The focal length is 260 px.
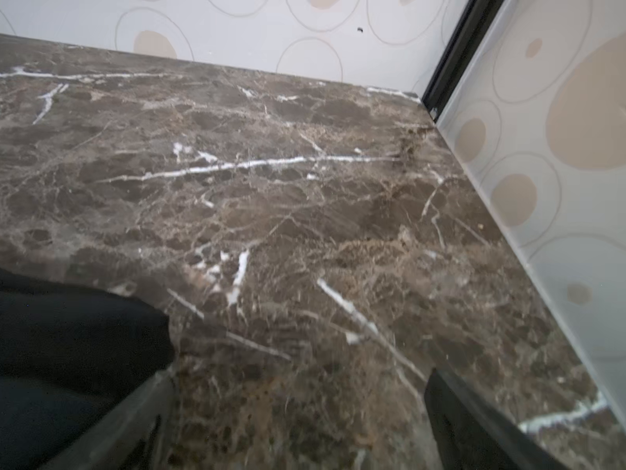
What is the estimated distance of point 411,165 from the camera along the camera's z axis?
287 mm

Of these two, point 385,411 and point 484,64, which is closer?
point 385,411

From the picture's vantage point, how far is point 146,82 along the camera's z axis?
0.955 feet

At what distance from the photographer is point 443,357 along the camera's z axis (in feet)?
0.553

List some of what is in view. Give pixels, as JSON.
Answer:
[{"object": "black cap", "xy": [31, 345]}]

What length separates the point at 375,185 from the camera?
256mm

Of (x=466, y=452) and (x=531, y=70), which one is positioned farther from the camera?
(x=531, y=70)

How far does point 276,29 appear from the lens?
0.361 m

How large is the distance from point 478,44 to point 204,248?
435 millimetres

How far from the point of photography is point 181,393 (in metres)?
0.131

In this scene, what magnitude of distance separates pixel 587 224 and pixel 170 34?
1.711 ft

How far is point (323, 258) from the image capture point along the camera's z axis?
0.196m

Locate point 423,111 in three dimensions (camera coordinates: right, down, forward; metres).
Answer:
(0.151, -0.158, 0.366)

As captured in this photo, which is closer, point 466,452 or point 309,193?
point 466,452

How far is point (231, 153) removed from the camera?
245 mm

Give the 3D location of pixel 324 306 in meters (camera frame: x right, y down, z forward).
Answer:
(0.007, 0.044, 0.174)

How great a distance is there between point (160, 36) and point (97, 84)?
135 millimetres

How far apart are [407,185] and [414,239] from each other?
0.215 ft
